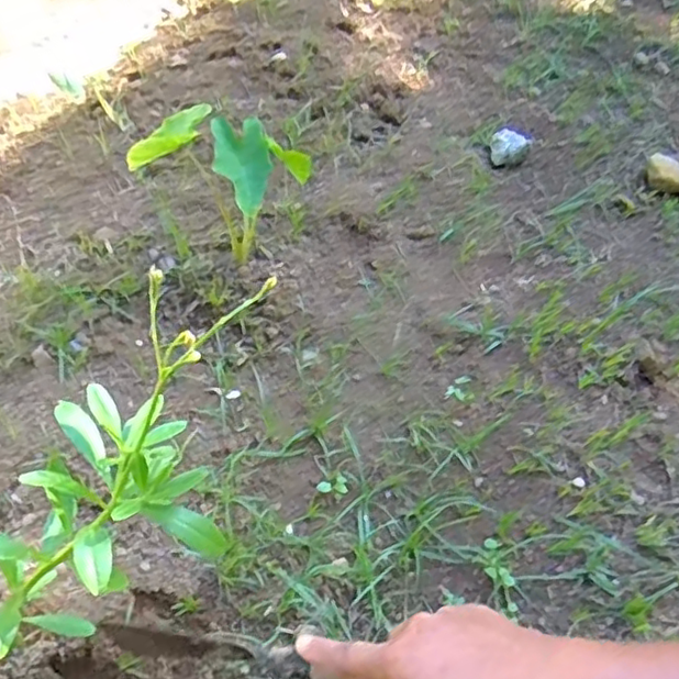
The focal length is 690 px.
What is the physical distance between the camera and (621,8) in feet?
4.13

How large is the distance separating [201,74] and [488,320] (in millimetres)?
535

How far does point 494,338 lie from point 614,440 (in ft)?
0.54

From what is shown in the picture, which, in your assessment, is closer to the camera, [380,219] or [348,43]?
[380,219]

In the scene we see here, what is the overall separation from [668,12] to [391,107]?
25.97 inches

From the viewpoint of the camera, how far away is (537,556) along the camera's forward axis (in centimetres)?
59.7

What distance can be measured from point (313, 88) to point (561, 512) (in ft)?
2.20

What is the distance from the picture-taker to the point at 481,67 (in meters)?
1.12

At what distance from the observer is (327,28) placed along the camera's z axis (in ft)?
3.54

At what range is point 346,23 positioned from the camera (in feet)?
3.64

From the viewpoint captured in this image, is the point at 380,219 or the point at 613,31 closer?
the point at 380,219

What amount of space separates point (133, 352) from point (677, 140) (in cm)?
88.8

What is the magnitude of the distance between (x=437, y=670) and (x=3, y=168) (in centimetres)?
81.5

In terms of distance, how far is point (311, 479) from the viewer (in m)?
0.64

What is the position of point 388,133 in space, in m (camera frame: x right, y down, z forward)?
(0.069, -0.288, 0.978)

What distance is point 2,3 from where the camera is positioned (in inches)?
55.29

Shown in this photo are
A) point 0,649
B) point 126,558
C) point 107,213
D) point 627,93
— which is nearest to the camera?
point 0,649

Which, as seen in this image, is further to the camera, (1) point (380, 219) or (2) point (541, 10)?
(2) point (541, 10)

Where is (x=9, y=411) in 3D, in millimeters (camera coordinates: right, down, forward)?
(-304, 67, 644)

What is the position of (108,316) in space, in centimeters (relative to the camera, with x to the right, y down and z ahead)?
(-22.8, -2.1, 69.0)

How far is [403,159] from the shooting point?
0.95 metres

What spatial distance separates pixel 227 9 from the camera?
1.07 metres

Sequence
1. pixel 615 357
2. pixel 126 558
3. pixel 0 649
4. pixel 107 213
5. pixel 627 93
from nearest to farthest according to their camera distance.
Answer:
pixel 0 649 → pixel 126 558 → pixel 615 357 → pixel 107 213 → pixel 627 93
